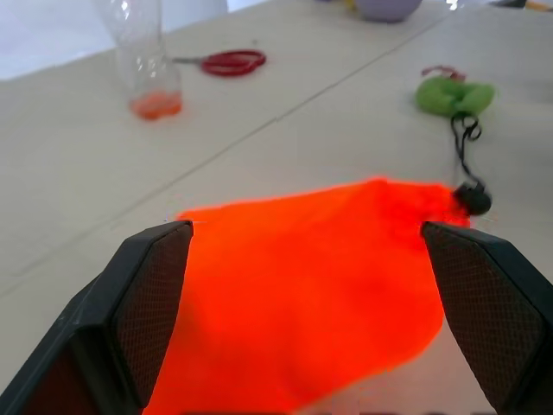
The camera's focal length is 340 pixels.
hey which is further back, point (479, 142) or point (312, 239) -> point (479, 142)
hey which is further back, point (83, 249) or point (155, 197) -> point (155, 197)
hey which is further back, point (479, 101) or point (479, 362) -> point (479, 101)
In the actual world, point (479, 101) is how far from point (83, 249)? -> 35.8 centimetres
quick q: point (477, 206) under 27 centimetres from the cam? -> yes
